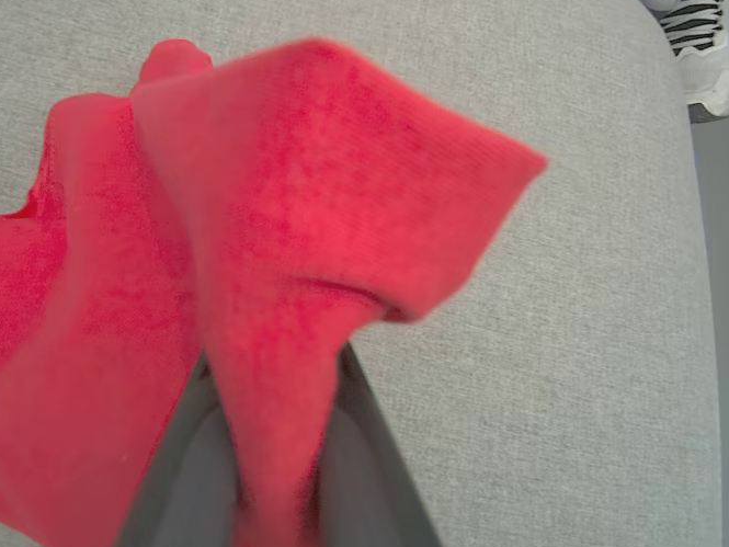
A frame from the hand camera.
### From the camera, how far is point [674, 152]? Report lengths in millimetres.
About 365 millimetres.

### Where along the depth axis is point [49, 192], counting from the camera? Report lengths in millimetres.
About 201 millimetres.

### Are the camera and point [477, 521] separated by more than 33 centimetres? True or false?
False.

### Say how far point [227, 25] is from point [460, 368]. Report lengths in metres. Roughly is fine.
About 0.21 metres.

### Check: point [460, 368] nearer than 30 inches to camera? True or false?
True.

